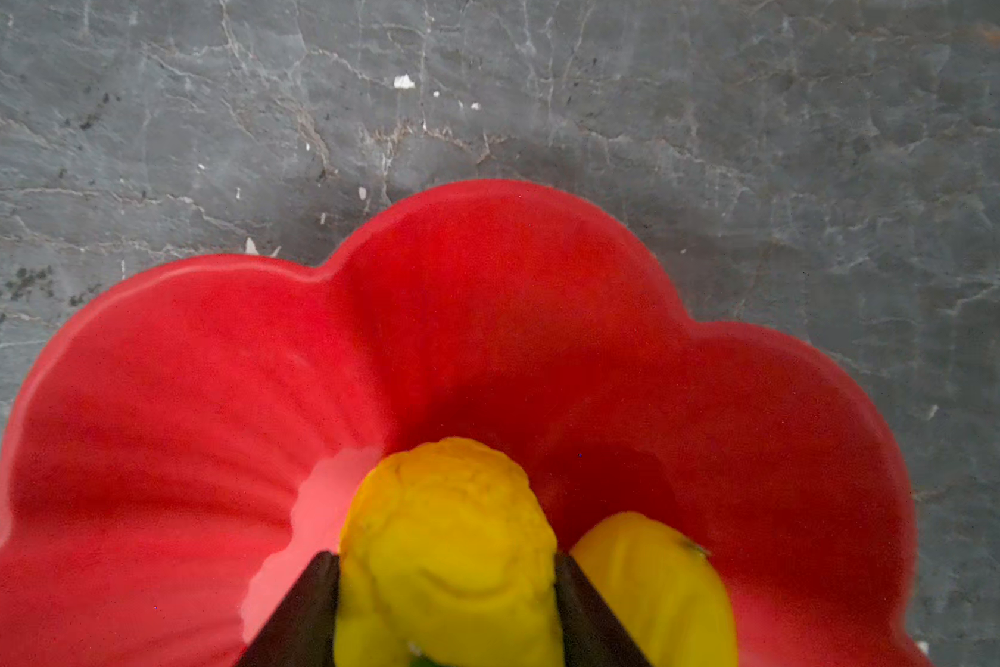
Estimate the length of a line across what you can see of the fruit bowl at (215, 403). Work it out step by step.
True size ≈ 20.7 cm
Opposite edges: (4, 438), (894, 440)
Size in pixels = √((894 − 4)² + (440 − 438)²) = 890 px
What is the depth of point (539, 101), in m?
0.142
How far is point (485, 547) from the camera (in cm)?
7.5
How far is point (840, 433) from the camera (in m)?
0.100
